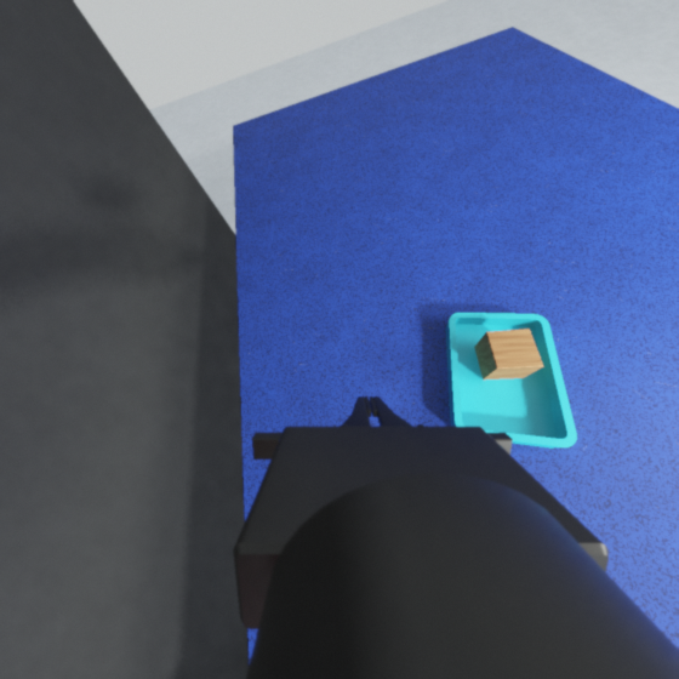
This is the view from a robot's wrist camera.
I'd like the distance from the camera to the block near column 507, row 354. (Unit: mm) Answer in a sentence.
The depth at the block near column 507, row 354 is 246 mm.
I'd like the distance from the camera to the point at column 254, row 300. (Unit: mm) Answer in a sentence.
The depth at the point at column 254, row 300 is 400 mm.
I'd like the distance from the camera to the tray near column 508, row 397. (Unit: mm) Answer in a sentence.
The depth at the tray near column 508, row 397 is 268 mm.
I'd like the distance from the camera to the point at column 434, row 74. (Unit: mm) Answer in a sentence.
The depth at the point at column 434, row 74 is 615 mm.
